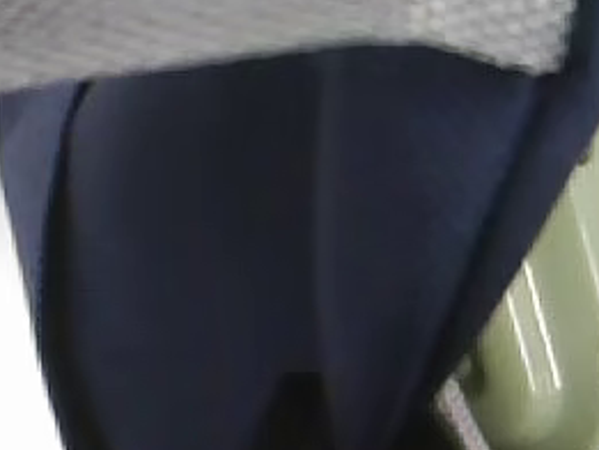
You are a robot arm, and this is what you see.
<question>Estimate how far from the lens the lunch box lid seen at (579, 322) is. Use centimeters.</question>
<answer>The depth is 17.8 centimeters.</answer>
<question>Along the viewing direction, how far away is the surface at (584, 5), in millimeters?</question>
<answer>Looks like 101 millimeters.</answer>
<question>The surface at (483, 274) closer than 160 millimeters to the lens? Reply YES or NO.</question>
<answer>YES.</answer>
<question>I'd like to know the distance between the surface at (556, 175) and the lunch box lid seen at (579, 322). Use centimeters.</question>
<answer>roughly 7.8 centimeters</answer>
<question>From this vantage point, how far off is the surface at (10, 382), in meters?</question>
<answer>The depth is 0.282 meters.</answer>
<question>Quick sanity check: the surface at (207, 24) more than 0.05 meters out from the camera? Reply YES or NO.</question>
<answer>YES.</answer>
